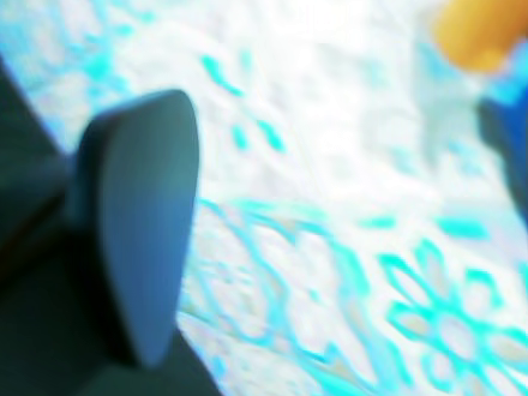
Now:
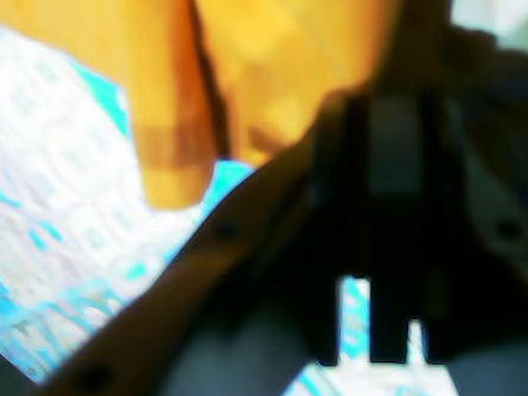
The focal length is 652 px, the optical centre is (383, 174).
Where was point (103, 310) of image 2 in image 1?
[287, 236]
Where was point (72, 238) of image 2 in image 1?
[303, 154]
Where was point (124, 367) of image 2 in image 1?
on the gripper
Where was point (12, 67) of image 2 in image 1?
out of view
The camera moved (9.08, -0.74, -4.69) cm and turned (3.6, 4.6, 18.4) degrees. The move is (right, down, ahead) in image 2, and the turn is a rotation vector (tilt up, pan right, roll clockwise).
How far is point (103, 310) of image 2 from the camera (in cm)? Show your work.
In image 1: (287, 236)
Lens distortion: small
Without the rotation = (287, 236) rotated by (-3.6, -4.6, -18.4) degrees = (264, 314)
Parallax in x = 264 − 103 = 161 px
Pixels from centre = 264 − 383 = -119 px
Depth = (focal length × move right − pixels from centre × move ahead) / parallax = (652 × 9.08 − (-119) × (-4.69)) / 161 = (5920.16 − 558.11) / 161 = 5362.05 / 161 = 33.3 cm
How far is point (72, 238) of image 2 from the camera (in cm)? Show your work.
In image 1: (303, 154)
Lens distortion: small
Without the rotation = (303, 154) rotated by (-3.6, -4.6, -18.4) degrees = (254, 229)
Parallax in x = 254 − 72 = 182 px
Pixels from centre = 254 − 383 = -129 px
Depth = (focal length × move right − pixels from centre × move ahead) / parallax = (652 × 9.08 − (-129) × (-4.69)) / 182 = (5920.16 − 605.01) / 182 = 5315.15 / 182 = 29.2 cm
